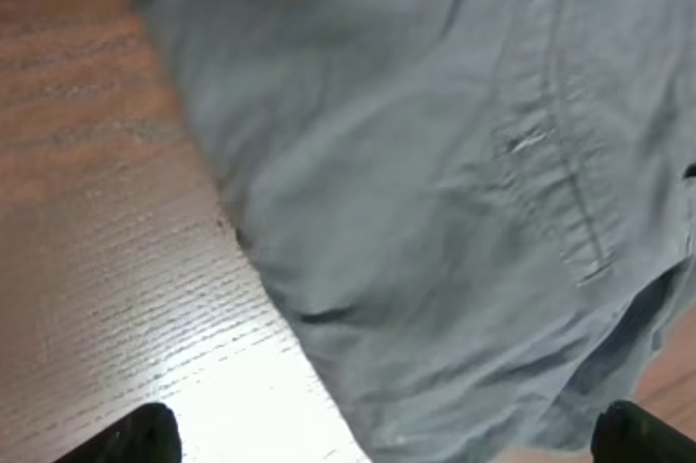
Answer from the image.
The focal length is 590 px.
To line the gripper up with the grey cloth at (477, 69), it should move 38 mm to the right and 20 mm up.
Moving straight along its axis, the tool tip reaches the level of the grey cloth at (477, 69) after 190 mm.
